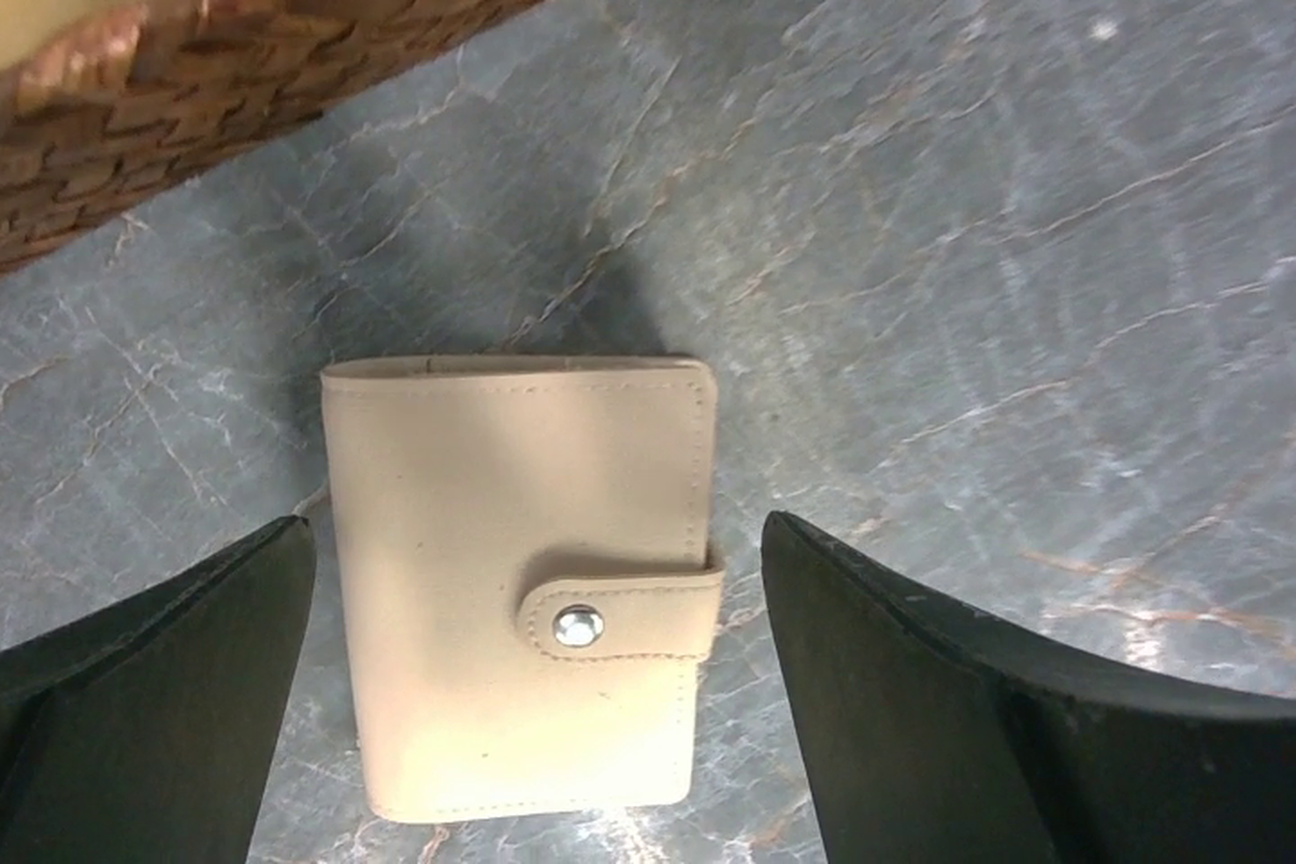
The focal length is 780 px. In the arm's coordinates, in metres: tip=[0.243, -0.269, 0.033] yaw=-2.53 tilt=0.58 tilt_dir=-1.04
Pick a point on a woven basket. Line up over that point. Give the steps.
Woven basket: pixel (0, 143)
Where the gripper would land: (535, 531)
Error right in the picture ~ -0.056 m
Error up in the picture ~ 0.067 m
Picture right, in the arm's axes = (cos(yaw), sin(yaw)) = (cos(-2.53), sin(-2.53)) = (-0.819, -0.574)
Picture up, in the arm's axes = (-sin(yaw), cos(yaw)) = (0.574, -0.819)
Move = error right * picture right + error up * picture up = -0.056 * (-0.819, -0.574) + 0.067 * (0.574, -0.819) = (0.084, -0.023) m
Goal = tip + move = (0.243, -0.269) + (0.084, -0.023) = (0.327, -0.292) m
Distance to move = sqrt(0.084**2 + (-0.023)**2) = 0.087 m
Lined up to begin with (within 0.02 m)? 0.087 >= 0.02, so no
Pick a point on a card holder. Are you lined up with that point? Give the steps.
Card holder: pixel (524, 463)
Where the gripper would land: (535, 531)
Error right in the picture ~ -0.002 m
Error up in the picture ~ 0.014 m
Picture right, in the arm's axes = (cos(yaw), sin(yaw)) = (cos(-2.53), sin(-2.53)) = (-0.819, -0.574)
Picture up, in the arm's axes = (-sin(yaw), cos(yaw)) = (0.574, -0.819)
Move = error right * picture right + error up * picture up = -0.002 * (-0.819, -0.574) + 0.014 * (0.574, -0.819) = (0.010, -0.010) m
Goal = tip + move = (0.243, -0.269) + (0.010, -0.010) = (0.253, -0.279) m
Distance to move = sqrt(0.010**2 + (-0.010)**2) = 0.014 m
Lined up (within 0.02 m)? 0.014 < 0.02, so yes
